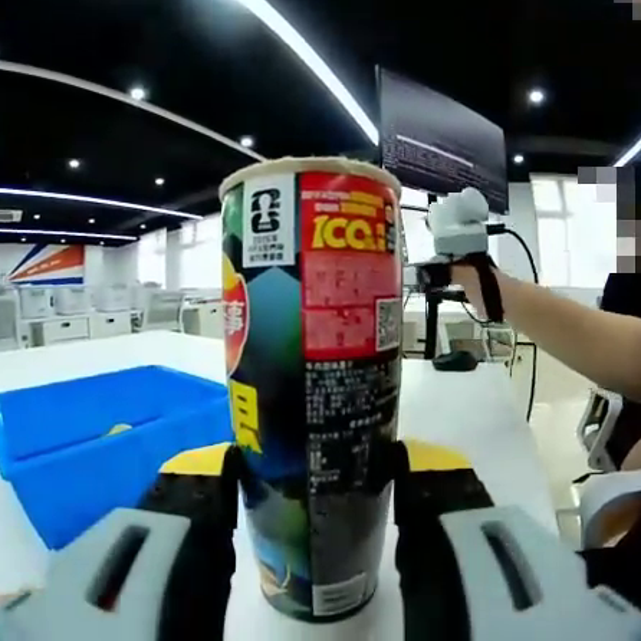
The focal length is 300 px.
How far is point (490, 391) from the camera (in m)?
0.41
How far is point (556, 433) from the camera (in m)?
1.38
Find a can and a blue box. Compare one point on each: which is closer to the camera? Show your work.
Can: pixel (312, 268), depth ≈ 7.7 cm
Blue box: pixel (76, 453), depth ≈ 12.5 cm
Comparison: 7.7 < 12.5
Answer: can
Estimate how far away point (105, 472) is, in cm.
14.2
